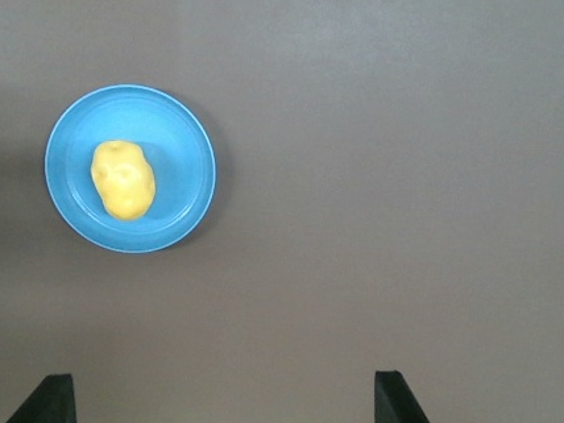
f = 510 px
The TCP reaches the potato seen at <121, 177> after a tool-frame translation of 13.4 cm to the left, 3.4 cm up and 39.9 cm forward.
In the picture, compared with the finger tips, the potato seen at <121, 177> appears higher.
